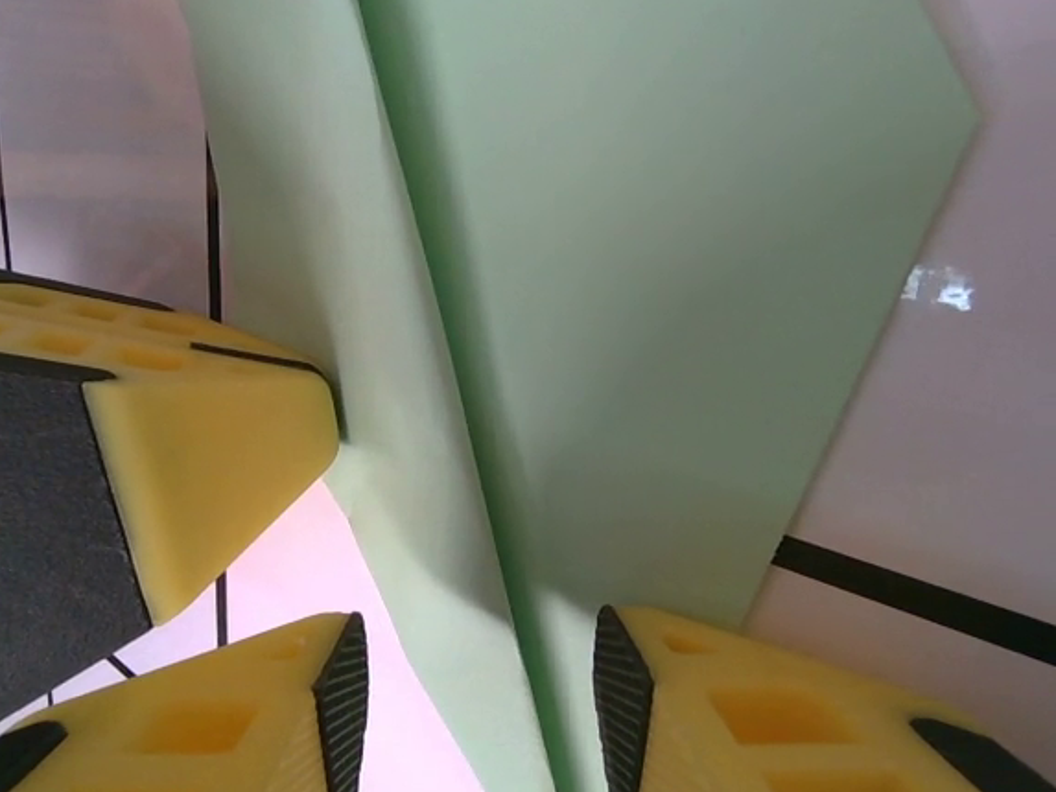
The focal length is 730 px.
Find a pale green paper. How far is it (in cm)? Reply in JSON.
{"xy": [680, 142], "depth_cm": 8.1}
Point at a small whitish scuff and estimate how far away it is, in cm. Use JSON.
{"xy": [948, 288], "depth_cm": 6.8}
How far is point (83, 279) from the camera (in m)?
0.174
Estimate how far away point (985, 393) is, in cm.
6.8
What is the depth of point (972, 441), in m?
0.069
